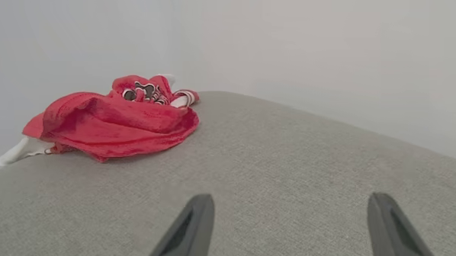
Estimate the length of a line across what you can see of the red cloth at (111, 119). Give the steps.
Actual size ≈ 18.1 cm
Edges: (26, 135), (176, 107)
Size in the image = √((176 - 26)² + (135 - 107)²) = 153 px
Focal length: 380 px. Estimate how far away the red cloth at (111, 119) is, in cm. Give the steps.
Depth = focal length × actual size / size in the image = 380 × 18.1 / 153 = 45.0 cm
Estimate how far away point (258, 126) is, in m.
0.496
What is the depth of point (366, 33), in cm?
59.0
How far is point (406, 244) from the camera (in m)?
0.090
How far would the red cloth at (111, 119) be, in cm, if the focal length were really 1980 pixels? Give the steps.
Depth = focal length × actual size / size in the image = 1980 × 18.1 / 153 = 234.2 cm
